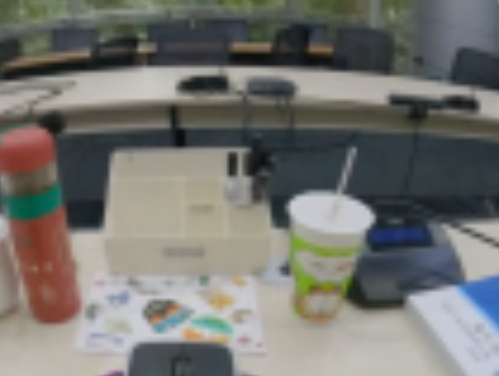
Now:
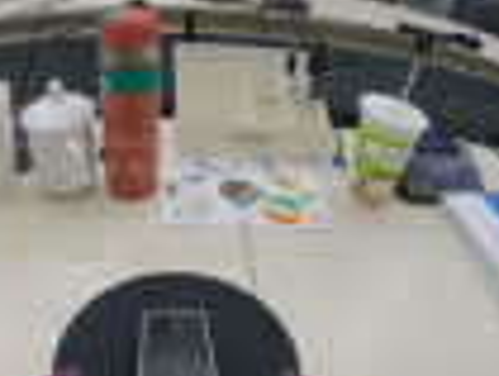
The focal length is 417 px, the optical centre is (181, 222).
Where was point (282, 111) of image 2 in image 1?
[220, 219]
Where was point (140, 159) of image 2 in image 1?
[50, 283]
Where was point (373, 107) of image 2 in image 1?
[302, 212]
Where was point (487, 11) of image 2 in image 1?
[486, 67]
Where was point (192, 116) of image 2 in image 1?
[121, 231]
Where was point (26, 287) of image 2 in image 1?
out of view
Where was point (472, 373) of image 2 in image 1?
out of view
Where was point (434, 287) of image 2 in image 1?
out of view
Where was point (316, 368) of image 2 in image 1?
out of view
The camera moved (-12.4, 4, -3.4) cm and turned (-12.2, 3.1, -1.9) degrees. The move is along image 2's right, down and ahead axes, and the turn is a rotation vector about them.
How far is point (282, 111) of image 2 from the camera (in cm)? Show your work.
Same point in image 1: (220, 219)
Lens distortion: too large to triangulate
Depth ≈ 58.1 cm
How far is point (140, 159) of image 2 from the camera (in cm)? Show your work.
Same point in image 1: (50, 283)
Lens distortion: too large to triangulate
Depth ≈ 47.6 cm
